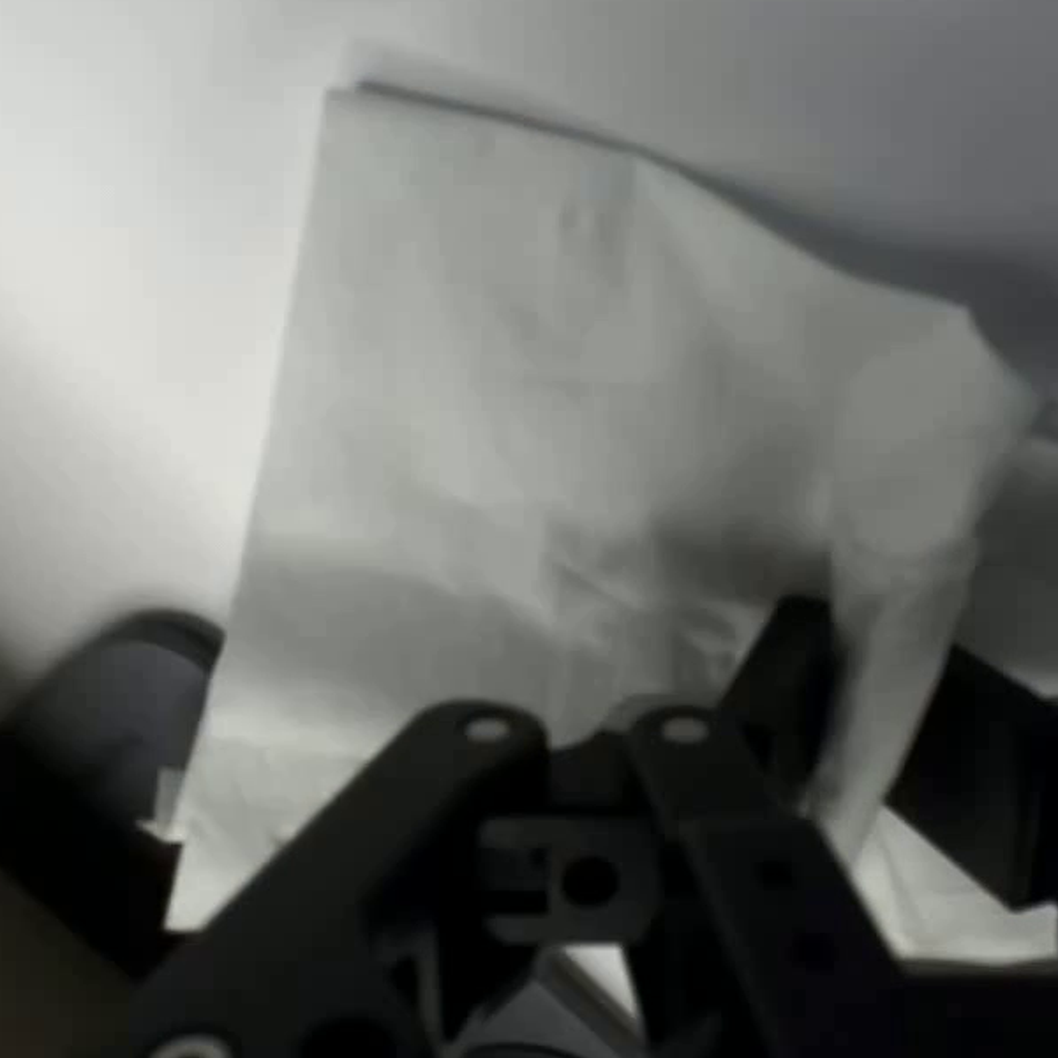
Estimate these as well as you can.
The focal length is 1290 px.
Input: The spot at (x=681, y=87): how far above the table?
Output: The spot at (x=681, y=87) is 0.0 cm above the table.
